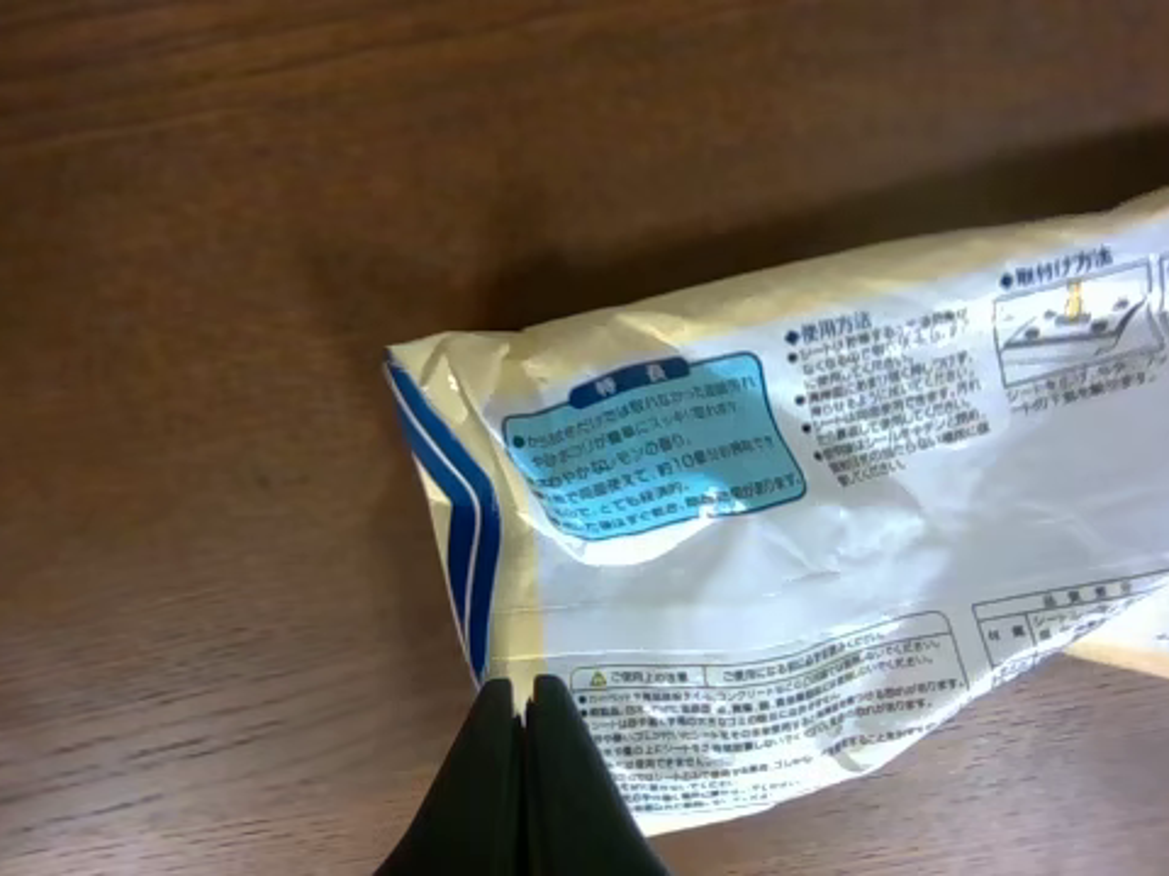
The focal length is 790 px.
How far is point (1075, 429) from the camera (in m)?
0.165
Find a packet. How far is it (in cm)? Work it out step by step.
Position in the image: (846, 487)
Opposite edges: (846, 256), (951, 714)
Apparent span = √((951 - 846)² + (714 - 256)²) = 470 px
Real span ≈ 10.2 cm
Distance from the camera = focal length × real span / apparent span = 790 × 10.2 / 470 = 17.1 cm
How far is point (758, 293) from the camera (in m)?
0.160
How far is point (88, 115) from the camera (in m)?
0.171
